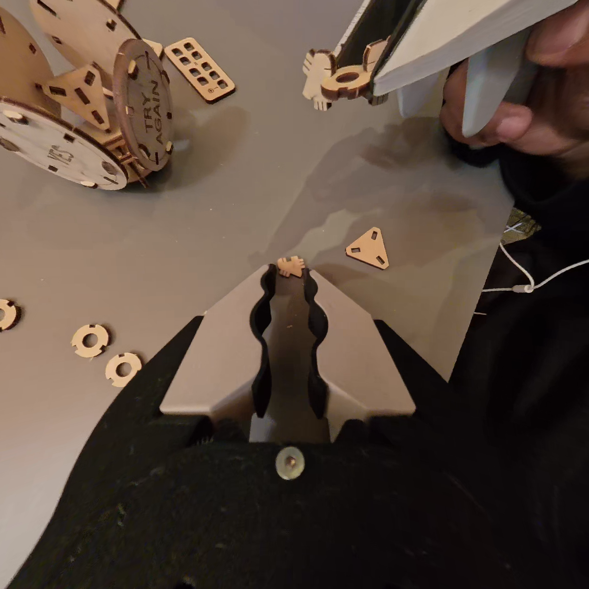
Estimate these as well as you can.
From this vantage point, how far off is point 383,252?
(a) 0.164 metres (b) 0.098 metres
(a) 0.164 metres
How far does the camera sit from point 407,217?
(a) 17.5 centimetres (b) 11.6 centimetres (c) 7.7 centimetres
(a) 17.5 centimetres
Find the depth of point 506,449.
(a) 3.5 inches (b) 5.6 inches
(b) 5.6 inches
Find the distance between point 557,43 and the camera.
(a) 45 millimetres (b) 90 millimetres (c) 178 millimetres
(b) 90 millimetres
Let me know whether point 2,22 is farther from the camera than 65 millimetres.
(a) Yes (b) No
(a) Yes
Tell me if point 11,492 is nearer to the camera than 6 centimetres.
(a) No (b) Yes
(a) No
